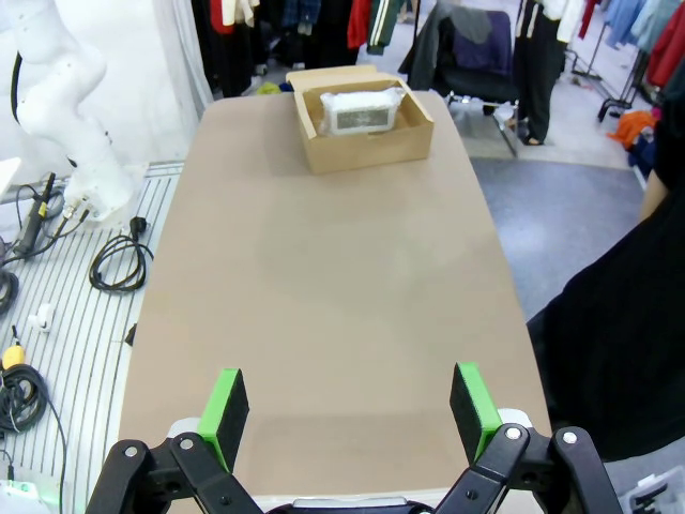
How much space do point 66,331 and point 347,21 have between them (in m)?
1.628

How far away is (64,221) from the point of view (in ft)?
2.522

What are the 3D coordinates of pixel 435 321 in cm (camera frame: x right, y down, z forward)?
(13.2, 8.2, 55.2)

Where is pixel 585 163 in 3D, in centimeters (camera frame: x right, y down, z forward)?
(162.9, -68.2, 221.8)

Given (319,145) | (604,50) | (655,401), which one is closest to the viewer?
(655,401)

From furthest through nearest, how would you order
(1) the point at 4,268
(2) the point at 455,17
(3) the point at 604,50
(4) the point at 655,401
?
1. (3) the point at 604,50
2. (2) the point at 455,17
3. (1) the point at 4,268
4. (4) the point at 655,401

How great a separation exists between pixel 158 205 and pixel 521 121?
7.525ft

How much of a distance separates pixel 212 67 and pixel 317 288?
94.62 inches

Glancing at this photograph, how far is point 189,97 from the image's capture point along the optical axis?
187.9 cm

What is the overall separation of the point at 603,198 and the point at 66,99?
102.14 inches

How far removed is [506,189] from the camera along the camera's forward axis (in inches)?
79.27

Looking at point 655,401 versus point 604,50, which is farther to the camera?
point 604,50

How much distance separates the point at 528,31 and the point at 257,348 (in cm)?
227.7

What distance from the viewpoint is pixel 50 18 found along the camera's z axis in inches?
17.21

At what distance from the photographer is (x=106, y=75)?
1508 mm

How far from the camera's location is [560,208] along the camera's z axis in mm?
1956

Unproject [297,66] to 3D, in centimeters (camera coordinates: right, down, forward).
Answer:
(-35.4, -149.8, 269.3)

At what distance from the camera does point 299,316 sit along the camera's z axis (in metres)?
0.559

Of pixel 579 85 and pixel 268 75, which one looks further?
pixel 579 85

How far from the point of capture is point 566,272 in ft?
5.590

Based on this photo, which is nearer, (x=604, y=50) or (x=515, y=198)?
(x=515, y=198)

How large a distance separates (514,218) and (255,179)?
5.153ft

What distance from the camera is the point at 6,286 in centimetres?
70.9
